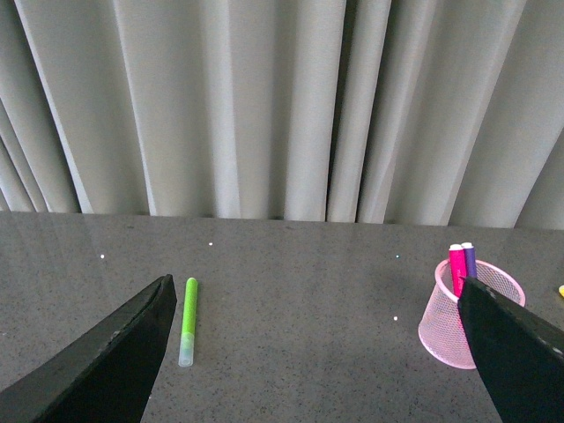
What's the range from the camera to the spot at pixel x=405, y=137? 23.2 inches
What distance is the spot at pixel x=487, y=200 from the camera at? 26.3 inches
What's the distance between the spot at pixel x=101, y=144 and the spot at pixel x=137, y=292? 10.8 inches
